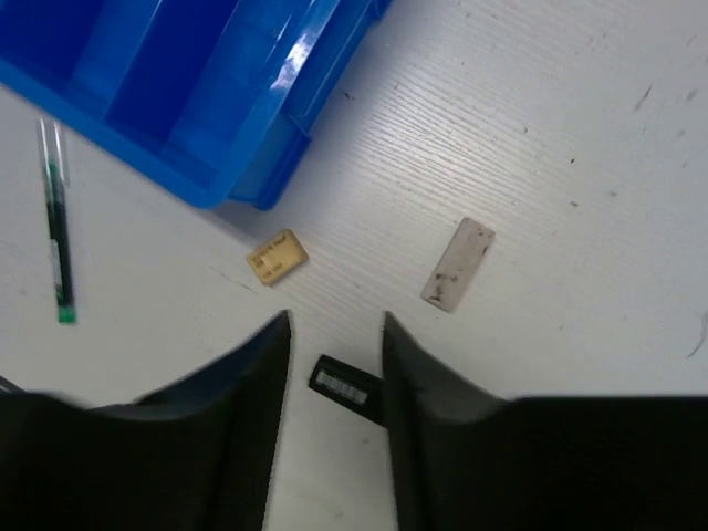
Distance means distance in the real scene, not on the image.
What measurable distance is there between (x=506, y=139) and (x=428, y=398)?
0.220m

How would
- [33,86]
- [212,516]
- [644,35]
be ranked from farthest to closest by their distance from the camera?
[644,35]
[33,86]
[212,516]

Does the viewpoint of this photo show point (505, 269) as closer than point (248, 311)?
Yes

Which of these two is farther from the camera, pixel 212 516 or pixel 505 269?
pixel 505 269

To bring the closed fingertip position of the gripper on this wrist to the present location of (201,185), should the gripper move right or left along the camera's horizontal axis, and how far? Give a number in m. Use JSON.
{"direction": "left", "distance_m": 0.068}

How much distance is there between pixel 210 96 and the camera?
27.9 cm

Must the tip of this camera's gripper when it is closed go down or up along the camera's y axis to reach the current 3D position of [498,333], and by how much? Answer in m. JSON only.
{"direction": "down", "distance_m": 0.021}

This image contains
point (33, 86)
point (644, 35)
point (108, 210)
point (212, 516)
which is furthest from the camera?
point (108, 210)

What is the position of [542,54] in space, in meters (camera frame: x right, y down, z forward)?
(0.110, -0.126, 0.250)

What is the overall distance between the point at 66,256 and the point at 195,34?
0.582ft

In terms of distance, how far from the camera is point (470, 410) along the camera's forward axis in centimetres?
6.9

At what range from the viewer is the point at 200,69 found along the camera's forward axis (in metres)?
0.275

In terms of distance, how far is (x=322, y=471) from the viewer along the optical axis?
289 mm

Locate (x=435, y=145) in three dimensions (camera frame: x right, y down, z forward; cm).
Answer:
(4.9, -7.7, 26.3)

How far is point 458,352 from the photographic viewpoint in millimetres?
269

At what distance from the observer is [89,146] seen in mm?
298

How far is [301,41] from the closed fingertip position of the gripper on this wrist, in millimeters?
126

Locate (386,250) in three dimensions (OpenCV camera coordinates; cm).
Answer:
(2.0, -1.3, 27.2)

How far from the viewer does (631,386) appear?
0.837 ft

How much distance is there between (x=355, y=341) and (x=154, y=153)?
0.519ft

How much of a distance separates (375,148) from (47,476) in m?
0.253

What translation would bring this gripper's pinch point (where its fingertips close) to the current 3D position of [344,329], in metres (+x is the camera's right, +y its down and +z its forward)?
(0.000, 0.020, 0.130)

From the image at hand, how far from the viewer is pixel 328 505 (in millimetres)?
291

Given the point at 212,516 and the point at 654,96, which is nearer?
the point at 212,516

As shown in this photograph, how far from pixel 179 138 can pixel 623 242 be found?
28.3 centimetres

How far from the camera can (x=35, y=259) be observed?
0.311m

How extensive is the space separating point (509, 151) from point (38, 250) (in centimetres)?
33.0
